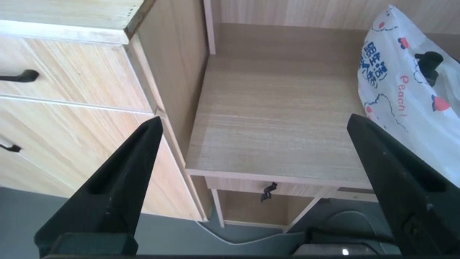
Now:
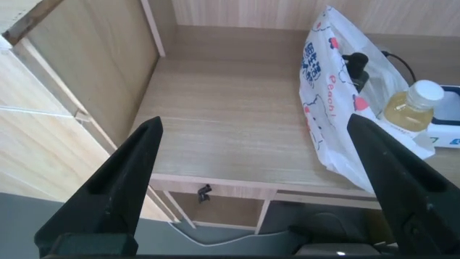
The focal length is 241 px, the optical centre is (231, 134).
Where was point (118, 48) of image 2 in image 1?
[185, 45]
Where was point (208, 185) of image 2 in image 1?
[274, 183]
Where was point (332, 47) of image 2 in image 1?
[403, 47]
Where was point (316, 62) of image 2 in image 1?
[381, 62]
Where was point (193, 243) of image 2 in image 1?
[221, 242]
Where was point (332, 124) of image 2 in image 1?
[401, 123]
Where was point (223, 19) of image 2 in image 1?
[269, 17]
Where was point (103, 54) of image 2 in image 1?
[177, 51]
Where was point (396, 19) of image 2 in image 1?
[445, 19]
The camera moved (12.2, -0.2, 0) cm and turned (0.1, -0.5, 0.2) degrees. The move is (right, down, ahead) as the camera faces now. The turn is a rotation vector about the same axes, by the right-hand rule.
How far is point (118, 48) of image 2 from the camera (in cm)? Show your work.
Same point in image 1: (185, 45)
Lens distortion: small
With the camera's turn undone = (185, 45) rotated by (-0.1, 0.5, -0.2) degrees = (187, 46)
Shift in x = 187 − 118 = 69 px
Pixels from centre = 187 − 231 = -44 px
Depth = (focal length × move right − pixels from centre × move ahead) ÷ shift = (241 × 12.2 − (-44) × 0) ÷ 69 = (2940.2 − 0) ÷ 69 = 2940.2 ÷ 69 = 42.6 cm
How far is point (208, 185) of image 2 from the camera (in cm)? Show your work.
Same point in image 1: (274, 183)
Lens distortion: small
With the camera's turn undone = (274, 183) rotated by (-0.1, 0.5, -0.2) degrees = (276, 183)
Shift in x = 276 − 208 = 68 px
Pixels from centre = 276 − 231 = 45 px
Depth = (focal length × move right − pixels from centre × move ahead) ÷ shift = (241 × 12.2 − 45 × 0) ÷ 68 = (2940.2 − 0) ÷ 68 = 2940.2 ÷ 68 = 43.2 cm
